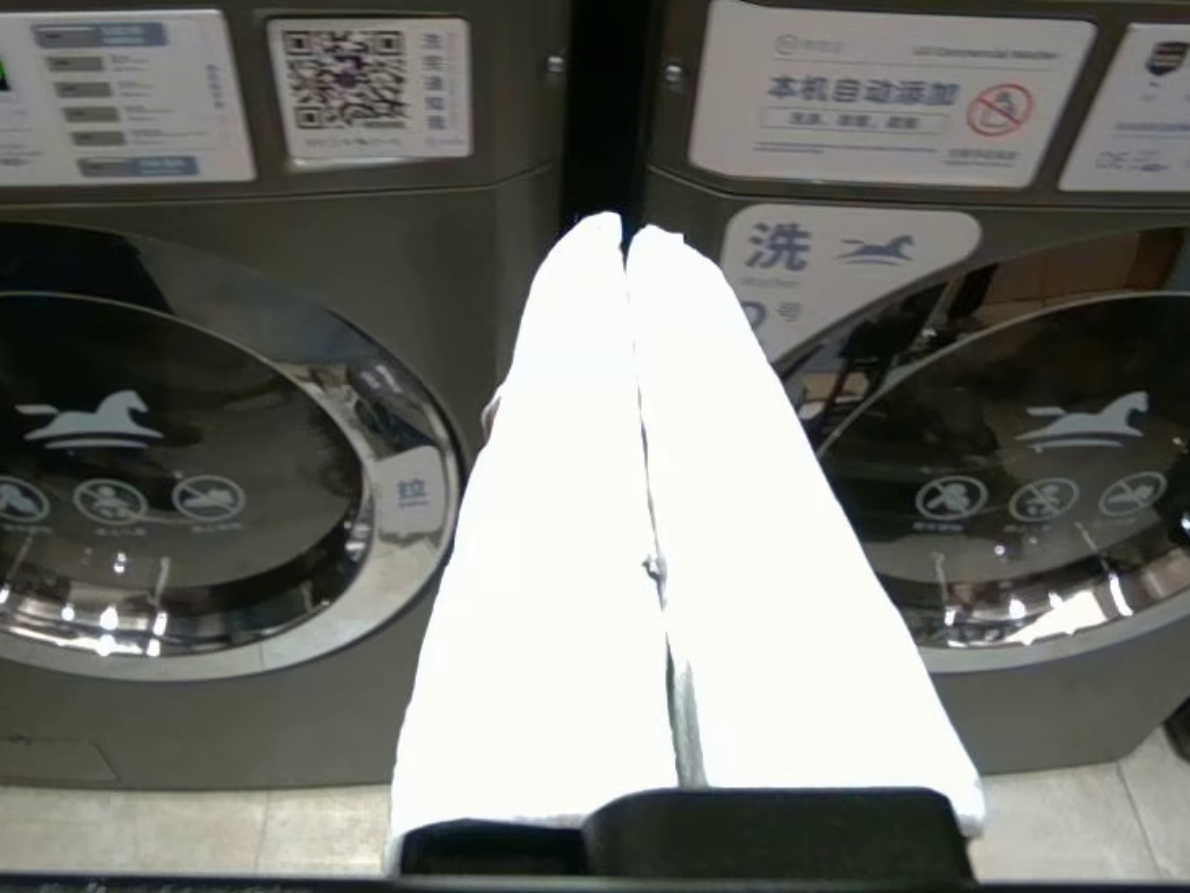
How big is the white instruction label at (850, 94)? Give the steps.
Physical span ≈ 19.3 cm
Endpoints: (699, 85), (1061, 108)
Apparent span = √((1061 − 699)² + (108 − 85)²) = 363 px
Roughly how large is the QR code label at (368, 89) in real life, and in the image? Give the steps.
Physical span ≈ 9.9 cm
Endpoints: (279, 92), (468, 86)
Apparent span = √((468 − 279)² + (92 − 86)²) = 189 px
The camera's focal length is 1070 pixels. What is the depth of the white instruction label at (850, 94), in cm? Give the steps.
Depth = focal length × physical span / apparent span = 1070 × 19.3 / 363 = 56.9 cm
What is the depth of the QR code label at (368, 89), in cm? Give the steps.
Depth = focal length × physical span / apparent span = 1070 × 9.9 / 189 = 56.0 cm
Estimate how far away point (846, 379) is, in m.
0.734
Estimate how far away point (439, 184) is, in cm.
61.3
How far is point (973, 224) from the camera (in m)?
0.625
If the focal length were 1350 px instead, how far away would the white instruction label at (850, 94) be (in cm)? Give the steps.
Depth = focal length × physical span / apparent span = 1350 × 19.3 / 363 = 71.8 cm
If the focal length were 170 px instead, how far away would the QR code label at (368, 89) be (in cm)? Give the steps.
Depth = focal length × physical span / apparent span = 170 × 9.9 / 189 = 8.9 cm
